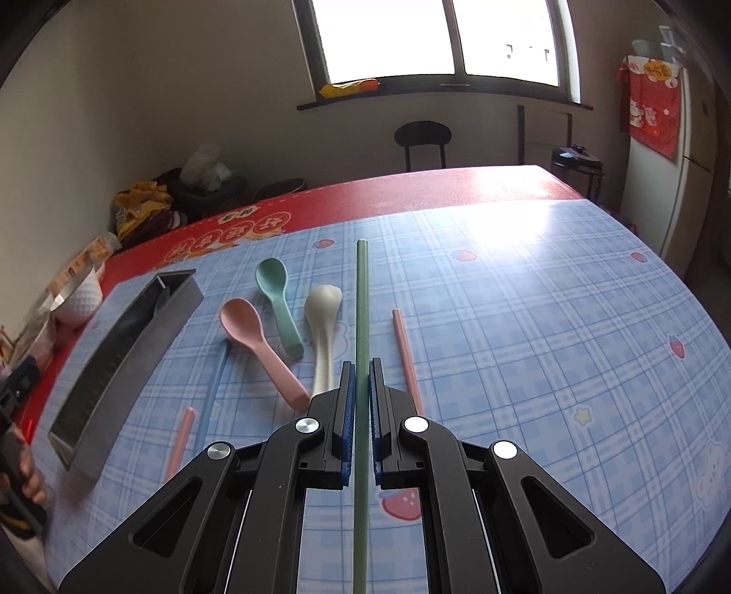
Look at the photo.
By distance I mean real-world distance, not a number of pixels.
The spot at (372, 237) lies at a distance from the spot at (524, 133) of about 1299 millimetres.
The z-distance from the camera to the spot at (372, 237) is 361 millimetres.
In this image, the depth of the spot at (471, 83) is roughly 946 millimetres.
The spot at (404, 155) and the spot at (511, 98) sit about 636 millimetres from each other.
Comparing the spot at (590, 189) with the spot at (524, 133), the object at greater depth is the spot at (524, 133).
